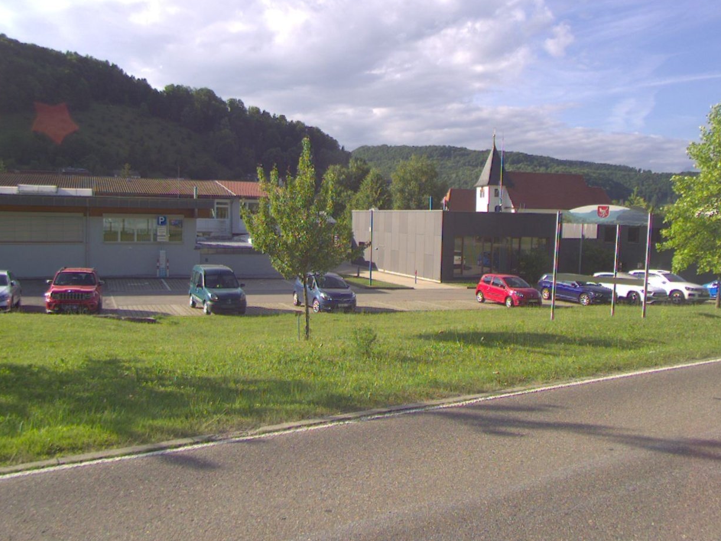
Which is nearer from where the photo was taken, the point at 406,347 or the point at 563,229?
the point at 406,347

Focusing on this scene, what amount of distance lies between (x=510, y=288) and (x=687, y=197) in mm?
8097

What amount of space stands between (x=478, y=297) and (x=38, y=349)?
79.3ft

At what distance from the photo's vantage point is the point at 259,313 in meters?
21.5

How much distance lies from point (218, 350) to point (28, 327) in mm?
5925

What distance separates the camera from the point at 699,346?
32.7 ft

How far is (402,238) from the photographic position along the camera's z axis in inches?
1837

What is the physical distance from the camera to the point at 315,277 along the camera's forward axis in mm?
13426

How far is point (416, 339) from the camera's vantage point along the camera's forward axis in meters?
11.6

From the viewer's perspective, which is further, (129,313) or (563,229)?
(563,229)

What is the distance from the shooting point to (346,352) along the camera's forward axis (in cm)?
1006

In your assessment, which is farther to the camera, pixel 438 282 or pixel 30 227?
pixel 438 282

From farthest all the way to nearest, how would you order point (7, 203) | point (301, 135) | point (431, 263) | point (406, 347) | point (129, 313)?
point (431, 263) > point (7, 203) > point (129, 313) > point (301, 135) > point (406, 347)

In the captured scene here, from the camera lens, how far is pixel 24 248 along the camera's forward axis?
3243 centimetres

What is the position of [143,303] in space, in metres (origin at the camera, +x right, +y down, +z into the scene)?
(-9.17, 1.34, 23.87)

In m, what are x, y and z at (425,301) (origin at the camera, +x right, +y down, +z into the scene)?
(3.04, 1.40, 28.34)

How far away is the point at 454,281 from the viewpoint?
4027cm

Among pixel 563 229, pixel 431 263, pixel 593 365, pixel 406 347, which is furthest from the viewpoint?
pixel 563 229

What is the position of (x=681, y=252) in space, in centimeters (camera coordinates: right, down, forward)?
(1281, -74, 2478)

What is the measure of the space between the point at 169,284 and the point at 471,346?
81.0ft

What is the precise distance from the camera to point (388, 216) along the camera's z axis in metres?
48.7

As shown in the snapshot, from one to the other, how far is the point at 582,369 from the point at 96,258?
32.6 m

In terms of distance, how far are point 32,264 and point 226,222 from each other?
23791 millimetres
